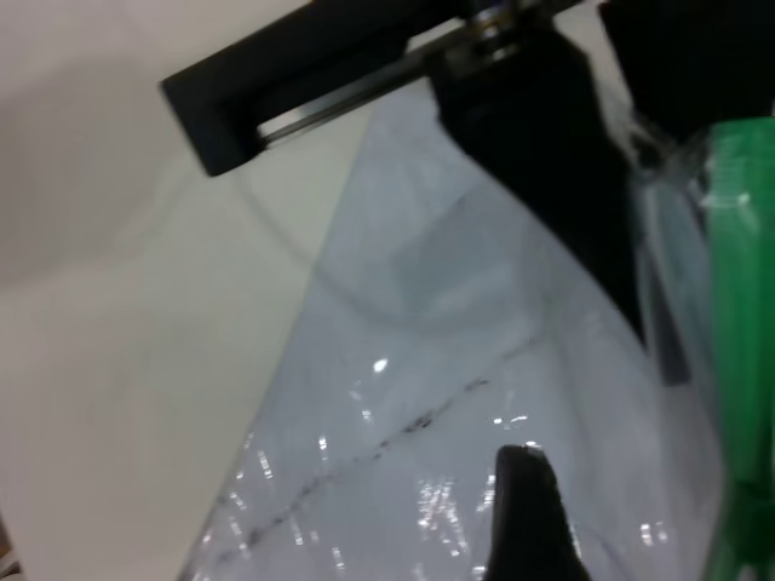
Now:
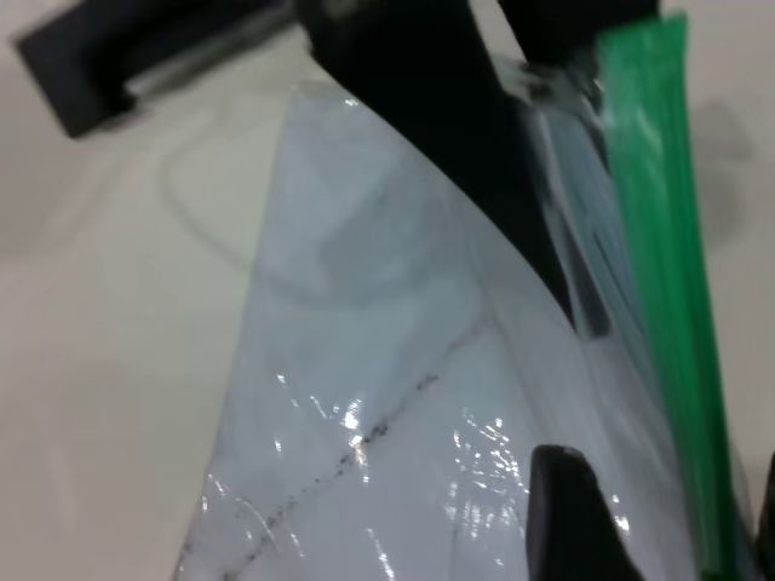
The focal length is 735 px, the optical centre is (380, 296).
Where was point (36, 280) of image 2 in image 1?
[109, 239]
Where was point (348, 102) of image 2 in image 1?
hidden
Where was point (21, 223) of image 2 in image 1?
[92, 185]
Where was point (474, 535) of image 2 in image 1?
hidden
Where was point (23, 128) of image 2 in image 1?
[92, 94]
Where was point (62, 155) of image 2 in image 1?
[131, 119]
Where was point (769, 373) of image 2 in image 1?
out of view
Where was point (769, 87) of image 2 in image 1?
out of view
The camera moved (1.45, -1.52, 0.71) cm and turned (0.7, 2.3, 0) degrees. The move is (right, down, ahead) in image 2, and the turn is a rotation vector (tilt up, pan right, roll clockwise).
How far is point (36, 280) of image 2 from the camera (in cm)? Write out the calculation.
Same point in image 1: (109, 239)
Lens distortion: small
Without the rotation = (109, 239) rotated by (-0.7, -2.3, 0) degrees = (75, 247)
Parallax in x = 75 − 36 = 39 px
Pixels from centre = 75 − 380 = -305 px
Depth = (focal length × move right − pixels from centre × move ahead) / parallax = (735 × 1.45 − (-305) × 0.71) / 39 = (1065.75 − (-216.55)) / 39 = 1282.3 / 39 = 32.9 cm
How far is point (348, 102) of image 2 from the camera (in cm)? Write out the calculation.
Same point in image 1: hidden, so can't triangulate
Estimated depth ≈ 31.8 cm
